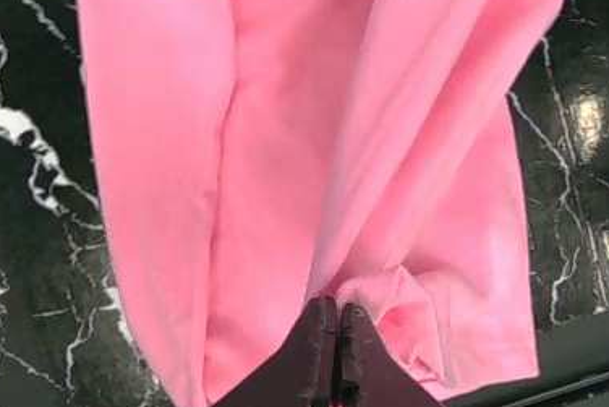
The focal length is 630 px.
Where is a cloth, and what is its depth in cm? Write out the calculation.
Location: (311, 21)
Edges: (90, 130), (510, 119)
Span in the image = √((510 - 90)² + (130 - 119)²) = 420 px
True span ≈ 20.1 cm
Distance from the camera = focal length × true span / span in the image = 630 × 20.1 / 420 = 30.1 cm
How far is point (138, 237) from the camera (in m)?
0.30
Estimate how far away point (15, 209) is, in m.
0.30
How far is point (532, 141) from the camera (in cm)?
32.9
